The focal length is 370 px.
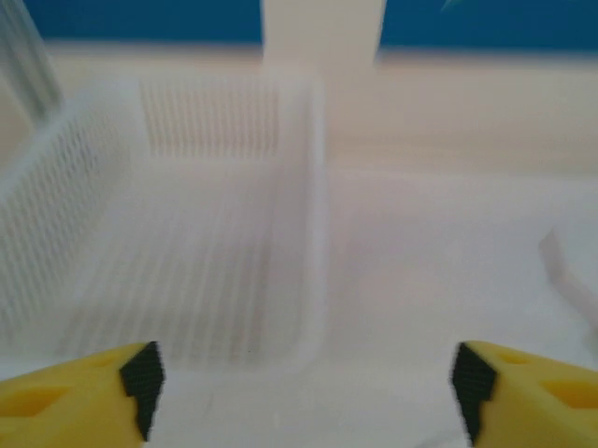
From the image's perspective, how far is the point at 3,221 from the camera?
0.933 ft

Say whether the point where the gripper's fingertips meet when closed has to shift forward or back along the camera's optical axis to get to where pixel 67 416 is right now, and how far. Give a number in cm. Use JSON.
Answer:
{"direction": "back", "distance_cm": 3.3}

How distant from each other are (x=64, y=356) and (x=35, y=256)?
8.9cm

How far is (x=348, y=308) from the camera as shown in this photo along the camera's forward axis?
1.093ft

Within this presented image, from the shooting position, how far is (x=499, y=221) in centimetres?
40.4

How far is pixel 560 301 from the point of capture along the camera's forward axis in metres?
0.338

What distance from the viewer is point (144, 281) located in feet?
1.121

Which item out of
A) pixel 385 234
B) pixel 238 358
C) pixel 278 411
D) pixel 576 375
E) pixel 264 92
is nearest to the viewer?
pixel 576 375

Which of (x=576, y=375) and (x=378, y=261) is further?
(x=378, y=261)

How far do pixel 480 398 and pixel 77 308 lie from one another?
339mm

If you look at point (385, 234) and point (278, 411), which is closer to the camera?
point (278, 411)

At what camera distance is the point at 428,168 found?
0.465 meters

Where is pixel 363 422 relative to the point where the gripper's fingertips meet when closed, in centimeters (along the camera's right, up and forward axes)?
(4.6, -11.3, 17.7)

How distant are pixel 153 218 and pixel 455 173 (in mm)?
362

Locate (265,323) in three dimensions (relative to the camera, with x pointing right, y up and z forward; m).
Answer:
(-0.029, -0.087, 0.318)

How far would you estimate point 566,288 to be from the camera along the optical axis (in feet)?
1.138

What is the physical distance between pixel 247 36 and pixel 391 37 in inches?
6.06

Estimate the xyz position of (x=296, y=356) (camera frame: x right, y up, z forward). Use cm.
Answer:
(-0.2, -7.2, 19.8)

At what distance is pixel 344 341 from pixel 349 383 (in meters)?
0.035

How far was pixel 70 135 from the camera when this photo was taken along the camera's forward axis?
0.361m

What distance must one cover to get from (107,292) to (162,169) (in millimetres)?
171

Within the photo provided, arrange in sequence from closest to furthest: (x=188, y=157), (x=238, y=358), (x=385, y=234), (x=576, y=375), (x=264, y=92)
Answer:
(x=576, y=375), (x=238, y=358), (x=385, y=234), (x=264, y=92), (x=188, y=157)

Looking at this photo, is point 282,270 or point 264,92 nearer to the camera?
point 282,270

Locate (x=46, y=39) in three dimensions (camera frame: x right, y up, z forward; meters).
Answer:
(-0.282, 0.205, 0.405)

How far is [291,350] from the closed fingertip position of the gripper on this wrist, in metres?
0.120

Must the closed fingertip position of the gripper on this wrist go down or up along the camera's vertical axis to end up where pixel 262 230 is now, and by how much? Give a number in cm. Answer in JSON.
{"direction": "up", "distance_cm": 2.8}

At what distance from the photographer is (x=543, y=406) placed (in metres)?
0.061
